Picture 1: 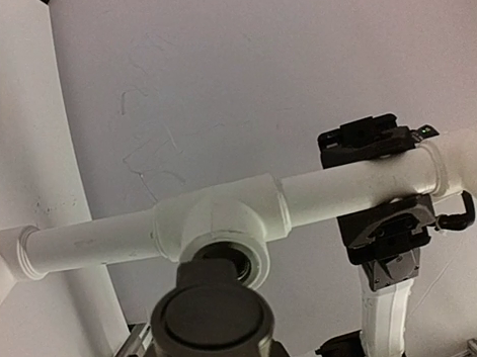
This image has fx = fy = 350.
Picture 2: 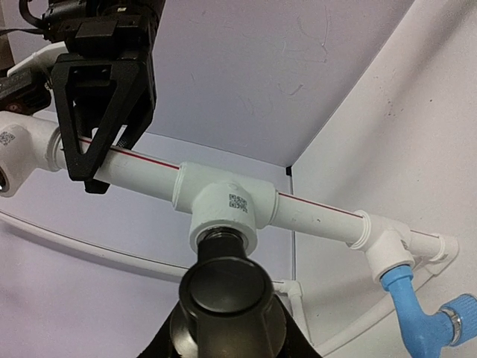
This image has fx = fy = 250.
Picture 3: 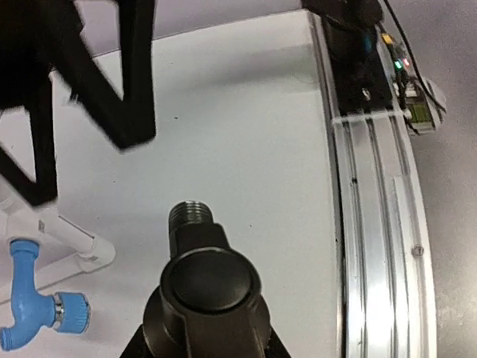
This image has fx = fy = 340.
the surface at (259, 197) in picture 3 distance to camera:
39 centimetres
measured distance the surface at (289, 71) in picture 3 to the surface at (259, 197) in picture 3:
20 centimetres
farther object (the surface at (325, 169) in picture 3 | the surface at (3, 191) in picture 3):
the surface at (325, 169) in picture 3
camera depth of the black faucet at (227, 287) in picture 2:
7 centimetres
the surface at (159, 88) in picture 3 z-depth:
53 centimetres
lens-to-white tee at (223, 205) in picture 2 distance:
13 centimetres
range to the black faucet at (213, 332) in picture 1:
6 centimetres
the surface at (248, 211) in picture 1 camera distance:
16 centimetres
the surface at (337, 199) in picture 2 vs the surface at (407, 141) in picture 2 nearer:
the surface at (407, 141) in picture 2
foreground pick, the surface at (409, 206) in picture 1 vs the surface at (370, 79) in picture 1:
the surface at (409, 206) in picture 1
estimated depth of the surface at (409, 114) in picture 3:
38 centimetres
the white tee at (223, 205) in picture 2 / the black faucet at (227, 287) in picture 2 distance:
7 centimetres
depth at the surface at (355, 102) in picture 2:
52 centimetres
